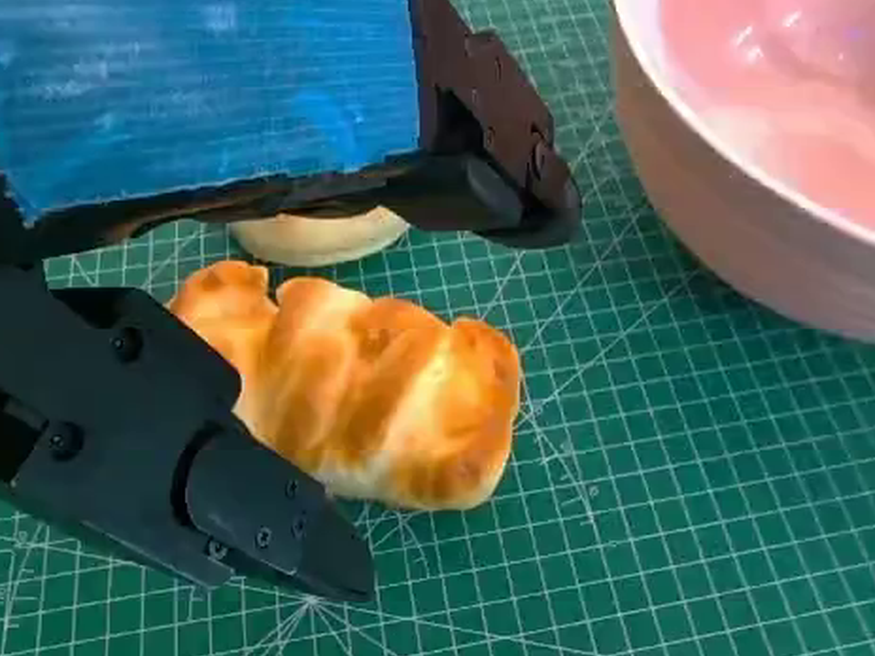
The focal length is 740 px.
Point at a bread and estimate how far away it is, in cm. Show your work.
Location: (286, 239)
Endpoints: (240, 245), (404, 233)
Apparent size = √((404 − 240)² + (245 − 233)²) = 164 px
Real size ≈ 5.9 cm
Depth = focal length × real size / apparent size = 740 × 5.9 / 164 = 26.6 cm
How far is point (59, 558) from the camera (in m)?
0.22
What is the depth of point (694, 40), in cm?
27.6
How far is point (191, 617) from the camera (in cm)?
21.1
